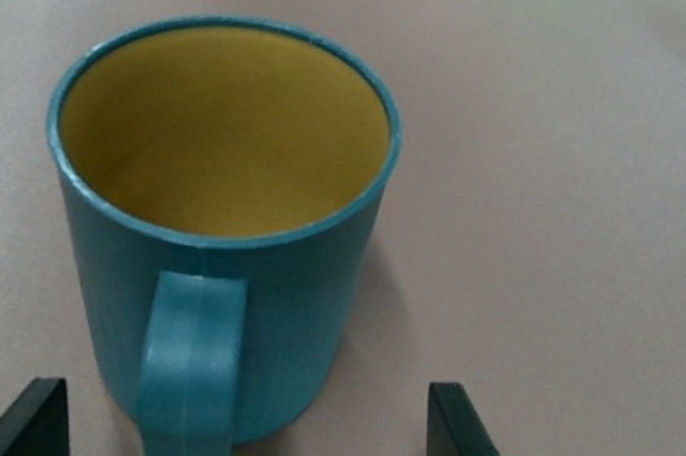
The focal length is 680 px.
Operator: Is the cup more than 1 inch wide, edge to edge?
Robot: Yes.
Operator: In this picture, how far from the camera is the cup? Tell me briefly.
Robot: The camera is 8.3 inches from the cup.
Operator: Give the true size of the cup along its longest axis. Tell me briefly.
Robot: Estimated 4.6 inches.
